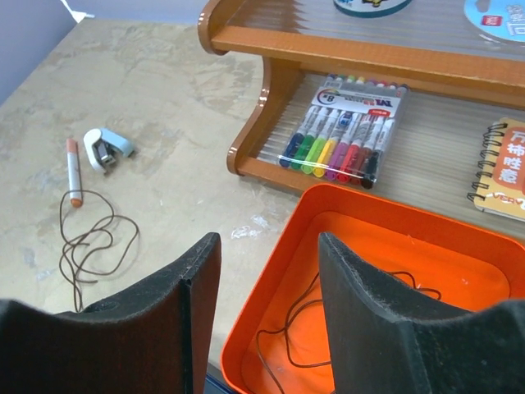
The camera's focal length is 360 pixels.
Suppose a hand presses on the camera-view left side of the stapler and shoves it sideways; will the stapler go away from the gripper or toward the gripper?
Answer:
toward the gripper
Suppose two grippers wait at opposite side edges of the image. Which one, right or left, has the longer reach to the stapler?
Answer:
right
